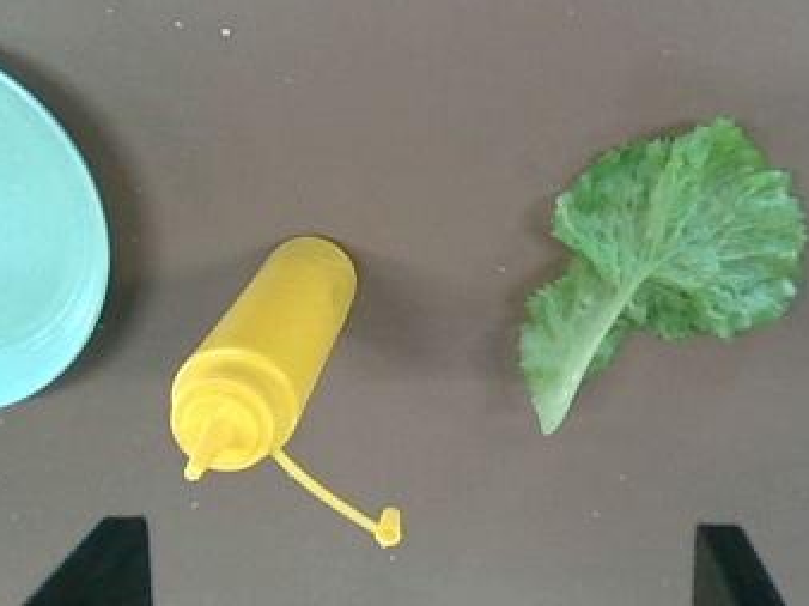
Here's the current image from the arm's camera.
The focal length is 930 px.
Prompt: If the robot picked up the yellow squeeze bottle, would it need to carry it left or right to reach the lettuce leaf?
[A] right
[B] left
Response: A

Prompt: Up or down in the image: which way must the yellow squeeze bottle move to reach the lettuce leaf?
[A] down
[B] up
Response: B

